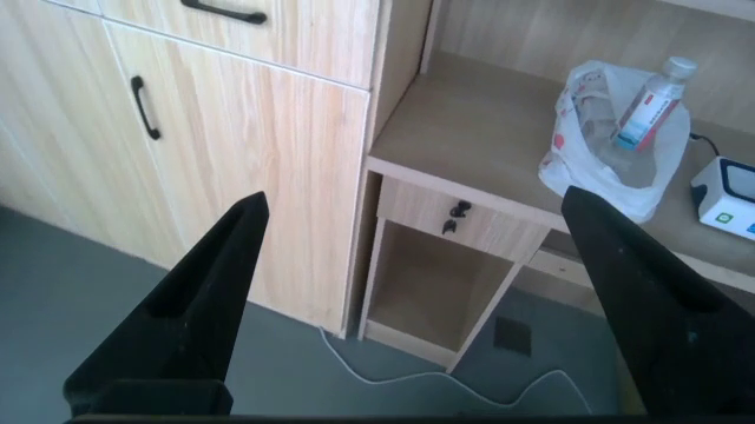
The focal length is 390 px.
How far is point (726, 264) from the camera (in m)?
0.54
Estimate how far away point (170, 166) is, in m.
0.75
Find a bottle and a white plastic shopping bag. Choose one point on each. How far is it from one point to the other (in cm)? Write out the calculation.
Bottle: at (658, 95), depth ≈ 55.1 cm
White plastic shopping bag: at (572, 166), depth ≈ 54.8 cm
Offset in the image plane ≈ 16.4 cm
Depth offset = 55.1 - 54.8 = 0.3 cm
Total distance = √(offset in the image plane² + depth offset²) = √(16.4² + 0.3²) = 16.4 cm
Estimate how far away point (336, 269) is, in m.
0.81
